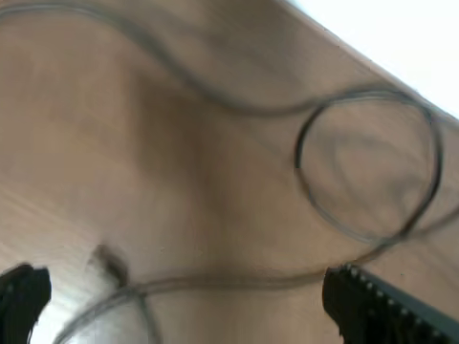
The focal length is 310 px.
sideways and up-down fingertip shift to the bright white glare @ (x=423, y=37) (mm; positive means left and down)	[-194, -60]
gripper advance to level with the bright white glare @ (x=423, y=37) (mm)	207
